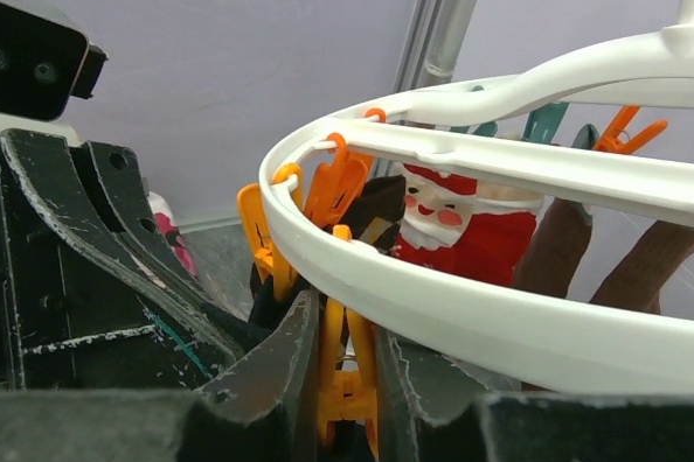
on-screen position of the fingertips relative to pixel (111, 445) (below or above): Above.
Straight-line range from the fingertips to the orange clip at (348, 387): 2.6 centimeters.
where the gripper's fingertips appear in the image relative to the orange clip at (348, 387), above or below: Above.
